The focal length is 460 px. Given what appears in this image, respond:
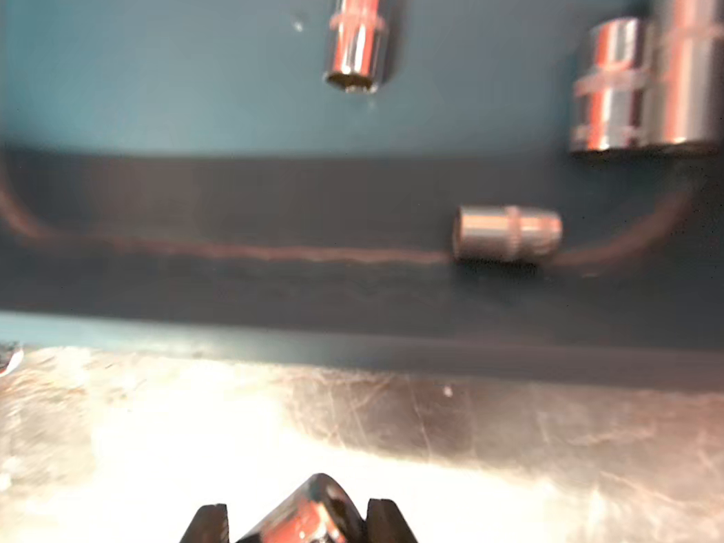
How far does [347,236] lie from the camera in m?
0.139

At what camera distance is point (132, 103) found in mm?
140

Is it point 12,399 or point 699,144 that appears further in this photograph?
point 12,399

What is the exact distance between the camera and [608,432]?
143 mm

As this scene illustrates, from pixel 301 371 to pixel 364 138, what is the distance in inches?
2.71

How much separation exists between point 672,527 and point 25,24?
0.244 meters

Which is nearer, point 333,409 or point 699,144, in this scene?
point 699,144

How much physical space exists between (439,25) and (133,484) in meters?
0.165

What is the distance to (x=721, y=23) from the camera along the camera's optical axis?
0.398ft

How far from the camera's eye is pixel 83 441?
14.8cm

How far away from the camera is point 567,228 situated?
0.450 ft

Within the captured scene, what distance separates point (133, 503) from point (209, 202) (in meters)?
0.098

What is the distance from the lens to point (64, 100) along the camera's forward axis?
14.1 centimetres

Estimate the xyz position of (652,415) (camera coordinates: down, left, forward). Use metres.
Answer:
(0.037, -0.078, 0.142)

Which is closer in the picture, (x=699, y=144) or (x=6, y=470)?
(x=699, y=144)

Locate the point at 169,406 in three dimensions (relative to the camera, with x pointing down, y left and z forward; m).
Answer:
(0.042, 0.064, 0.146)

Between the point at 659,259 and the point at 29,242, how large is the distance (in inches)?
7.30

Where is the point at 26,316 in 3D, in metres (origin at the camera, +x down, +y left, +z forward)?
(0.008, 0.064, 0.080)

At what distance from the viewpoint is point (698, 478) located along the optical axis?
143mm

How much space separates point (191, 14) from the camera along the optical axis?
0.139m

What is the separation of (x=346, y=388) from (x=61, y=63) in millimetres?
136
